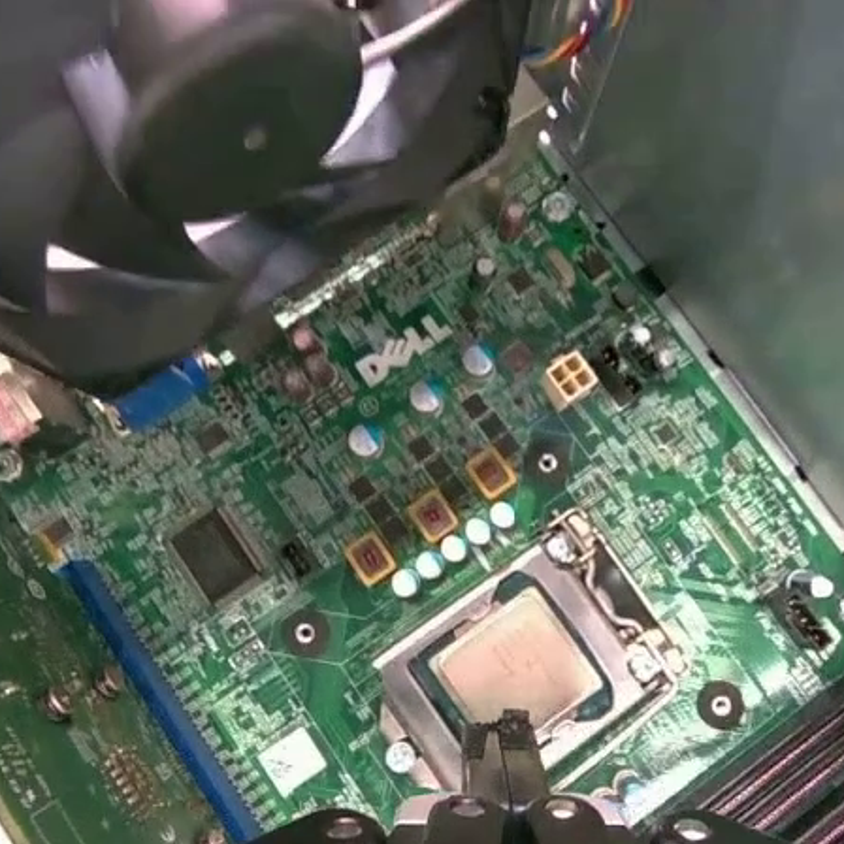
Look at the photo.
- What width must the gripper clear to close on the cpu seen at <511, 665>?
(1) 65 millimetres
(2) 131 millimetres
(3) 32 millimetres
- 3
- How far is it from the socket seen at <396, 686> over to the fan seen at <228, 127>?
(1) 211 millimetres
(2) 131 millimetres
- 2
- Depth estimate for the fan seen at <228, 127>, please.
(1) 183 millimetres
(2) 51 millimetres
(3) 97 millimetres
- 3
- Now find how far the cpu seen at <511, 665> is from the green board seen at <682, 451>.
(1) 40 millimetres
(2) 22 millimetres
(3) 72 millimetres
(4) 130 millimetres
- 3
